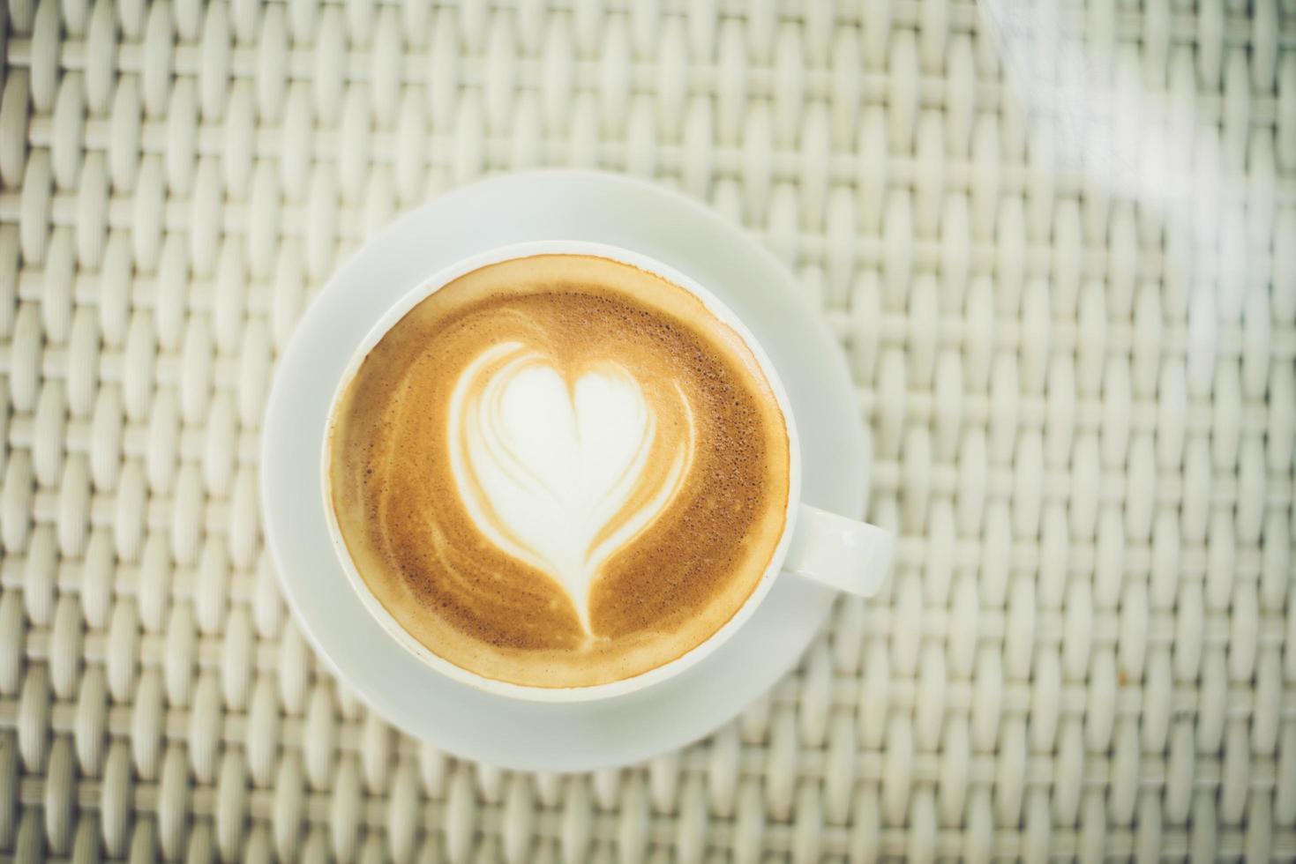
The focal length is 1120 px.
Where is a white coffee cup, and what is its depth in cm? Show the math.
Location: (790, 556)
Edge pixels: (336, 397), (884, 576)
Span in pixels = sqrt((884 - 336)^2 + (576 - 397)^2) = 576 px
Actual span: about 12.9 cm
Distance = focal length * actual span / span in pixels = 1120 * 12.9 / 576 = 25.1 cm
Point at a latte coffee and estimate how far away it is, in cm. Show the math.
Location: (560, 472)
Edge pixels: (326, 464), (785, 480)
Span in pixels = sqrt((785 - 326)^2 + (480 - 464)^2) = 459 px
Actual span: about 10.7 cm
Distance = focal length * actual span / span in pixels = 1120 * 10.7 / 459 = 26.1 cm
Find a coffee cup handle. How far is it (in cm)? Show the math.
Location: (840, 552)
Edge pixels: (792, 537), (889, 568)
Span in pixels = sqrt((889 - 792)^2 + (568 - 537)^2) = 102 px
Actual span: about 2.3 cm
Distance = focal length * actual span / span in pixels = 1120 * 2.3 / 102 = 25.3 cm
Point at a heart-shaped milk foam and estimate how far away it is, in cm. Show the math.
Location: (560, 461)
Edge pixels: (475, 361), (625, 541)
Span in pixels = sqrt((625 - 475)^2 + (541 - 361)^2) = 234 px
Actual span: about 5.5 cm
Distance = focal length * actual span / span in pixels = 1120 * 5.5 / 234 = 26.3 cm
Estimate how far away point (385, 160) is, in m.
0.289
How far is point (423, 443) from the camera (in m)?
0.258
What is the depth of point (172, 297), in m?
0.290
